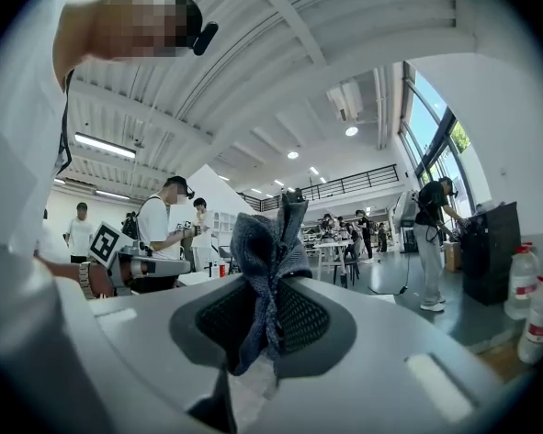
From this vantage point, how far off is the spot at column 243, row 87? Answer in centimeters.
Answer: That's 126 cm.
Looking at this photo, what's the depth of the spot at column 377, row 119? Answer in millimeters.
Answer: Estimated at 3974 mm.
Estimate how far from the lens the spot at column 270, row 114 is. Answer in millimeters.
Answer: I'd say 1471 mm.
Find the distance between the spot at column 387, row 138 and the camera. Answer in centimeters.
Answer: The spot at column 387, row 138 sits about 450 cm away.
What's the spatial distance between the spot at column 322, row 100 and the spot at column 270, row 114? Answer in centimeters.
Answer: Straight line: 459 cm.
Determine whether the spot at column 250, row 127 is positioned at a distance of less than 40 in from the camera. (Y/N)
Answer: N
